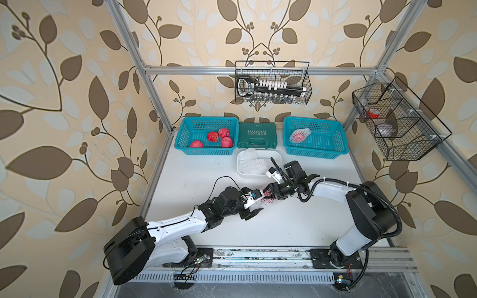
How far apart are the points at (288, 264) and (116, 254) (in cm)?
61.4
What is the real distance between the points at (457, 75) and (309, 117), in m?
0.66
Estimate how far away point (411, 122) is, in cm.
71.6
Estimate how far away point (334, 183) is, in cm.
58.7
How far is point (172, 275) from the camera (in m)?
0.72
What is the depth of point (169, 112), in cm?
117.2
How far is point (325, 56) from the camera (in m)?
0.89
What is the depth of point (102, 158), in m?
0.71
